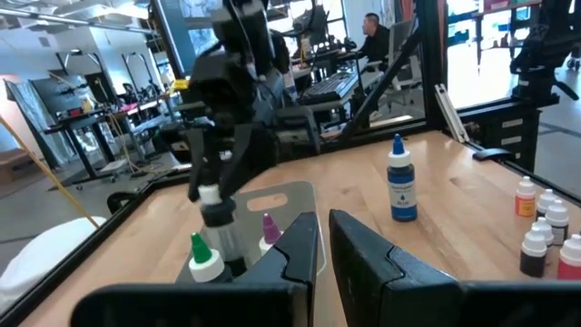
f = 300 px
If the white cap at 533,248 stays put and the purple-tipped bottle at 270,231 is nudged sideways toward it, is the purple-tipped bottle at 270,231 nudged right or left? right
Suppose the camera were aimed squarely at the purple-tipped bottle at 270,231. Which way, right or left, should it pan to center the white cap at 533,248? right
